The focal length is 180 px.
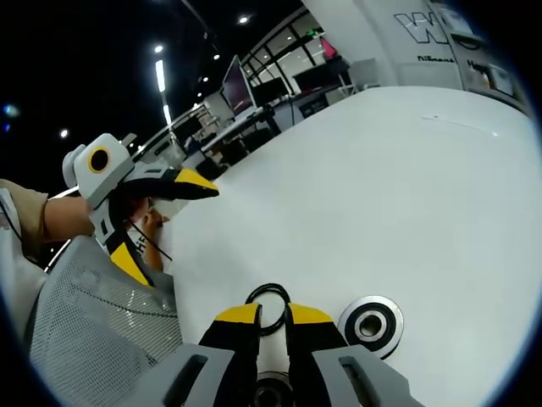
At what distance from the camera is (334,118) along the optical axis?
0.473 meters

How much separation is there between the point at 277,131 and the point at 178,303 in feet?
2.414

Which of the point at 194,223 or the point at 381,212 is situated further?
the point at 194,223

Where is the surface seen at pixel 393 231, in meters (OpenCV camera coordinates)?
(0.108, 0.016, 0.135)

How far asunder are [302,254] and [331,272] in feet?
0.122

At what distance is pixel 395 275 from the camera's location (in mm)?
108

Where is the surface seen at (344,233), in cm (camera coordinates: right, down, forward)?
(6.9, 1.8, 16.4)

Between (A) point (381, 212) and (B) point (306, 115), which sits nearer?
(A) point (381, 212)

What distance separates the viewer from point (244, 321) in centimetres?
7.6

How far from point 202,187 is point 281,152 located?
316 mm

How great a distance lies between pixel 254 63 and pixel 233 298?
4.450 metres

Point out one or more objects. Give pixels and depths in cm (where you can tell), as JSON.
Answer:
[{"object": "ring", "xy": [264, 297]}, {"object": "wheel", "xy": [370, 322], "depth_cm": 8.0}]

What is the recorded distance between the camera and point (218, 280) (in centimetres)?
19.8

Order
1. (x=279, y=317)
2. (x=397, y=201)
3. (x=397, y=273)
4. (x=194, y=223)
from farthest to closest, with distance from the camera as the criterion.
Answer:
(x=194, y=223) > (x=397, y=201) > (x=279, y=317) > (x=397, y=273)

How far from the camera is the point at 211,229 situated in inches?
11.83

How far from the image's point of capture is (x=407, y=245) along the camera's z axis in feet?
0.387

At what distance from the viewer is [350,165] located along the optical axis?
244mm

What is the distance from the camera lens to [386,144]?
23.9cm
